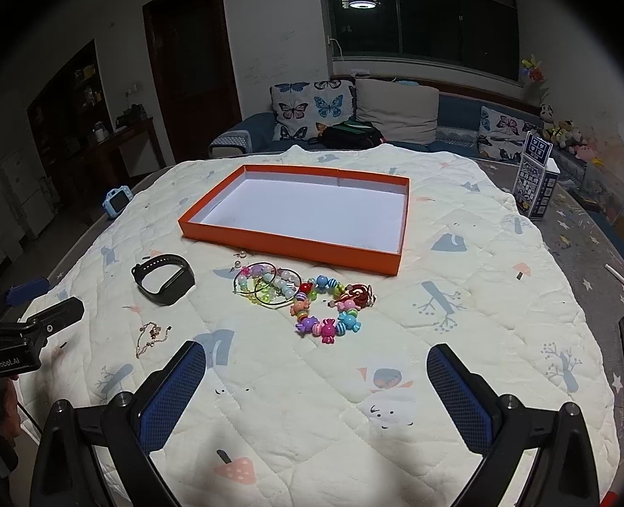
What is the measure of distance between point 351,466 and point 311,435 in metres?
0.037

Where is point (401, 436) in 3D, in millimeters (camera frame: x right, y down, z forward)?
(62, 127, 143)

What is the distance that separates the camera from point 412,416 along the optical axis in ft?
0.504

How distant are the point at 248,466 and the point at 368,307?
0.567 ft

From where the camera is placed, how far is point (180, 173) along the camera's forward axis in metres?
0.593

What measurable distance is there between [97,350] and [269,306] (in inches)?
8.62

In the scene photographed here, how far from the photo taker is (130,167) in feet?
8.196

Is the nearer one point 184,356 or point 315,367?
point 184,356

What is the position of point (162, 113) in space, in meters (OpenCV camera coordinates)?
(-1.505, -1.437, 2.066)

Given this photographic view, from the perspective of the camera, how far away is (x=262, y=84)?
1849 mm

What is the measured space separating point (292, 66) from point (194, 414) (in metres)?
2.270

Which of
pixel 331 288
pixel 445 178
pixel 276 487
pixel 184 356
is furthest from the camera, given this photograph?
pixel 445 178

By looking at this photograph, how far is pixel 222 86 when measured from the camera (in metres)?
1.904

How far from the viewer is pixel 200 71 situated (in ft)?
5.989

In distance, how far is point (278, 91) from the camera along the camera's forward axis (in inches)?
66.51

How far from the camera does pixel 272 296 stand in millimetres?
261

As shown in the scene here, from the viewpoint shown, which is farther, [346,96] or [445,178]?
[346,96]

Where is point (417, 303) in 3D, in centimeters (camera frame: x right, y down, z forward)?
(10.0, 4.6, 23.3)

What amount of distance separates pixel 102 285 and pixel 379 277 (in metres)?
0.385

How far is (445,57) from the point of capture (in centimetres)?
187.4

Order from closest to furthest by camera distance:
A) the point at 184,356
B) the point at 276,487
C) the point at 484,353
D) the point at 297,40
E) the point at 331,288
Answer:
the point at 184,356 < the point at 276,487 < the point at 484,353 < the point at 331,288 < the point at 297,40

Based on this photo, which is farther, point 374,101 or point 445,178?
point 374,101

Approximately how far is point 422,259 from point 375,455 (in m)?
0.210
